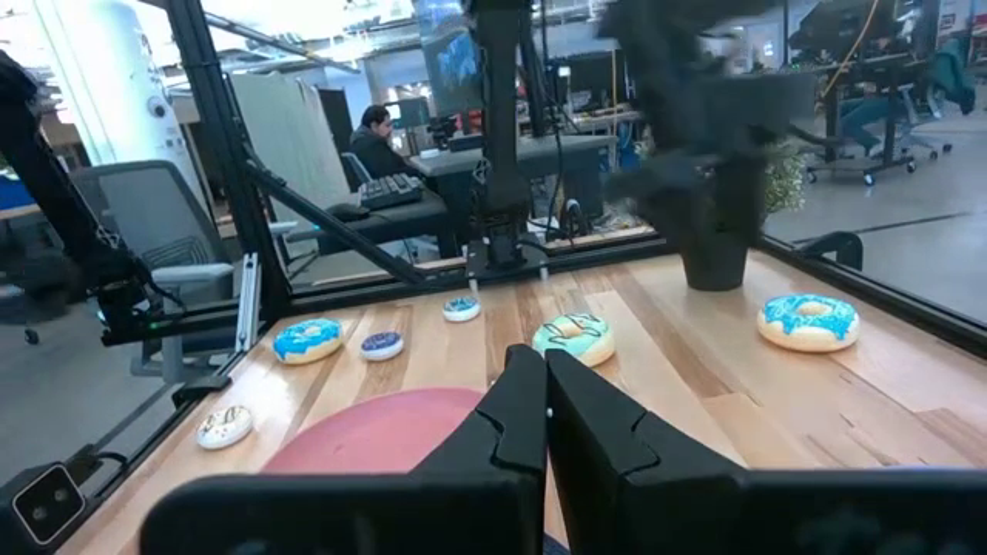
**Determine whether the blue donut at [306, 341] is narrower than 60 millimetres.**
No

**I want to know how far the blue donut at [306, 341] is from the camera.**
The camera is 23.8 inches from the blue donut at [306, 341].

